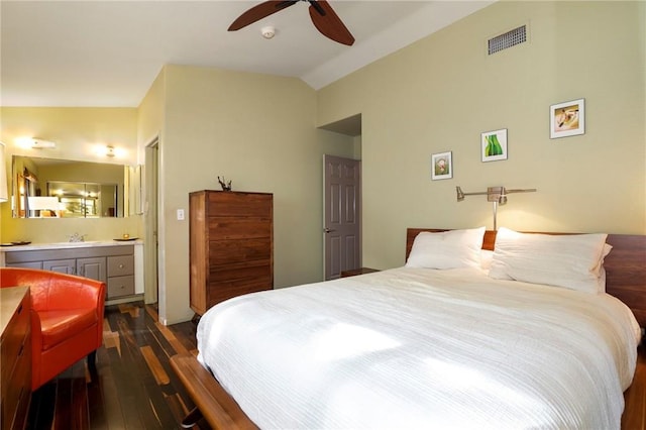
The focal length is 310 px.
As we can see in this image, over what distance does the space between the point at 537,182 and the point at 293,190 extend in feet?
9.31

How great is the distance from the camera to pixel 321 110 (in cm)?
454

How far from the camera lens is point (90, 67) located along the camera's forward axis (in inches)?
127

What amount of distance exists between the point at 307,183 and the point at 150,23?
98.7 inches

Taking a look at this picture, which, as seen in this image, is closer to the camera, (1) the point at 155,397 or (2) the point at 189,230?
(1) the point at 155,397

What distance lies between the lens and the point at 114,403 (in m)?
1.97

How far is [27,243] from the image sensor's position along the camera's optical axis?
3.79m

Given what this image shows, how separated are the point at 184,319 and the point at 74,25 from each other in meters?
2.93

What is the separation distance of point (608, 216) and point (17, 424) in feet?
11.6

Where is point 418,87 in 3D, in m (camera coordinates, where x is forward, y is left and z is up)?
(3.30, -1.01, 1.35)

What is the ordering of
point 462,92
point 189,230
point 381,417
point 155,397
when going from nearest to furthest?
point 381,417 < point 155,397 < point 462,92 < point 189,230

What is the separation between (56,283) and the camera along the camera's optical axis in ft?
7.68

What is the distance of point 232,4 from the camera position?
251 cm

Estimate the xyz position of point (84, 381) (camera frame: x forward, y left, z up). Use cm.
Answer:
(223, 170, -119)

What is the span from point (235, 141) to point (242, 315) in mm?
2804

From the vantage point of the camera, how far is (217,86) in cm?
373

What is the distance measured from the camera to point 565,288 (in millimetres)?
1887

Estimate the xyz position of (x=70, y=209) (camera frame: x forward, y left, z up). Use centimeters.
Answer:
(412, 333, 7)

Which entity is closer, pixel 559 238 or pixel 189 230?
pixel 559 238

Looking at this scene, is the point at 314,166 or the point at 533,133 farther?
the point at 314,166

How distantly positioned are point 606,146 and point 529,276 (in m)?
1.05

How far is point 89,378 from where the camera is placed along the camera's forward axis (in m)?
2.27

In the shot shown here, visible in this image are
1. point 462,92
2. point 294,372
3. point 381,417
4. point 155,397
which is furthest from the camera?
point 462,92
